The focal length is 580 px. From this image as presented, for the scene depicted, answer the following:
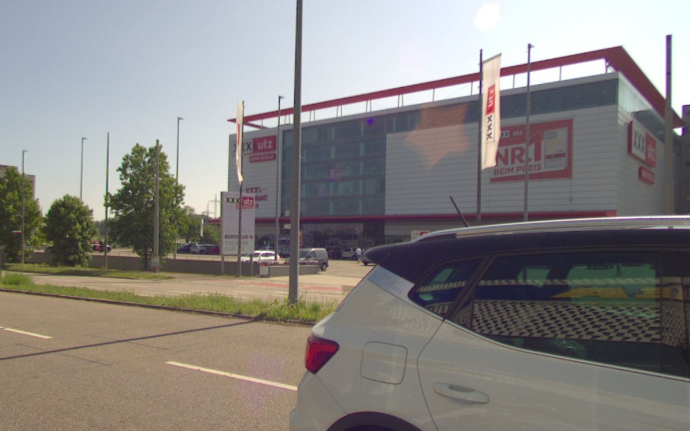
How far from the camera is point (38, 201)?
63018 mm

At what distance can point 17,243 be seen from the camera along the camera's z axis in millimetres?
59107

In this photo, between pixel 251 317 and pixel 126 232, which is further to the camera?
pixel 126 232

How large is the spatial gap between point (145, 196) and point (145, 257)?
16.5 ft

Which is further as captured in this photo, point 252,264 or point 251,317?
point 252,264

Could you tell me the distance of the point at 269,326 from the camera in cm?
1012

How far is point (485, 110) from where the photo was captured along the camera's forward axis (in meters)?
28.2

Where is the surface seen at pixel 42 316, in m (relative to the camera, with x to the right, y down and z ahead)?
(-6.41, 2.07, 11.52)

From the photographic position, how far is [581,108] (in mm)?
83535

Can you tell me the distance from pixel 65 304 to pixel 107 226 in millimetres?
31103

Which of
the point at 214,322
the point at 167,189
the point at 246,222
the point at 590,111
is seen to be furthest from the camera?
the point at 590,111

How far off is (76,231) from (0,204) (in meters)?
15.3

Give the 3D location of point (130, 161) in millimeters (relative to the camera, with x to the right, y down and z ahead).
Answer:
(-17320, -4250, 44929)

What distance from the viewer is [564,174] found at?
84.0m

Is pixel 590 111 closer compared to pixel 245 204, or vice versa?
pixel 245 204

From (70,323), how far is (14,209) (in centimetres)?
5740

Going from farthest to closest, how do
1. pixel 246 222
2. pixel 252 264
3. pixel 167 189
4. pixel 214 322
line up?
1. pixel 252 264
2. pixel 167 189
3. pixel 246 222
4. pixel 214 322

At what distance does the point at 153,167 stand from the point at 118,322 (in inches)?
1467

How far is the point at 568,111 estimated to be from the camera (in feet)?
277

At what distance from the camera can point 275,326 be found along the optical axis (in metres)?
10.1

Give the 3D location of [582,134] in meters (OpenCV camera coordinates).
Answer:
(31.91, -10.59, 83.08)

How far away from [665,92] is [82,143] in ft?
189

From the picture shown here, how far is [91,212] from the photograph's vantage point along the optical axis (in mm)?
53663
